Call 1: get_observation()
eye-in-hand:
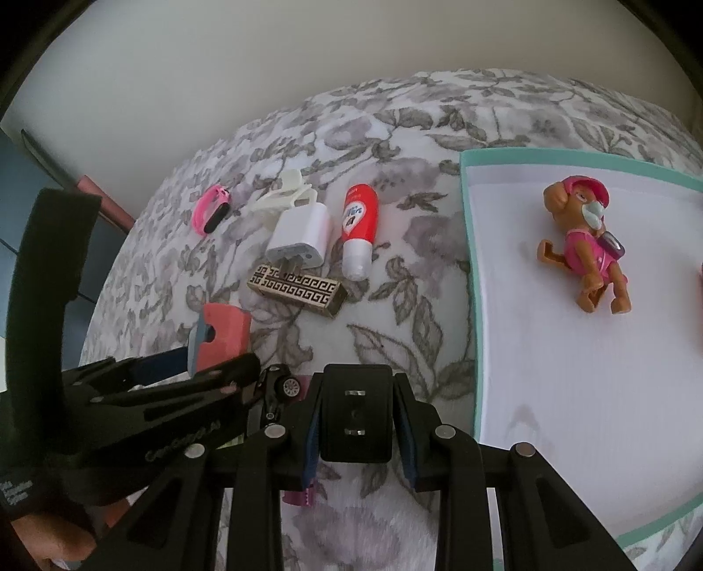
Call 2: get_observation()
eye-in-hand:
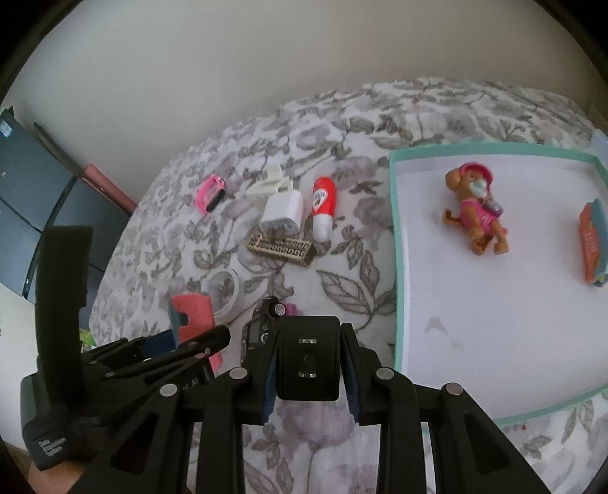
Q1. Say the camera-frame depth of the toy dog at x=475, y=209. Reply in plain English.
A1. Somewhere near 141 millimeters.

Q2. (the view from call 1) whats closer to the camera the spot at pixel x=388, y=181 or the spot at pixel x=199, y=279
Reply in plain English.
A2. The spot at pixel x=388, y=181, it seems.

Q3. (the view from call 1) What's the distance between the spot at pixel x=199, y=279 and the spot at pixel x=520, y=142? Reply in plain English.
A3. I'd say 343 millimeters.

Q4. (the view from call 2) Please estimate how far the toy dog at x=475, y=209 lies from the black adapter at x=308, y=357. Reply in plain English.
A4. Close to 159 millimeters.

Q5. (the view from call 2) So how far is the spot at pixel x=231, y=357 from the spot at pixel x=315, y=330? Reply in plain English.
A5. Just about 153 millimeters.

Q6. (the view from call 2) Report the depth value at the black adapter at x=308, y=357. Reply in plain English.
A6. Depth: 95 millimeters.

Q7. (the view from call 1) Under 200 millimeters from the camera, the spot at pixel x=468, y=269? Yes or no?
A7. Yes

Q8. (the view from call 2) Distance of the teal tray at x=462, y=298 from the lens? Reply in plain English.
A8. The teal tray at x=462, y=298 sits about 144 millimeters away.

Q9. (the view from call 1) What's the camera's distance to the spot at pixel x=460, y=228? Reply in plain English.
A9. That's 162 millimeters.

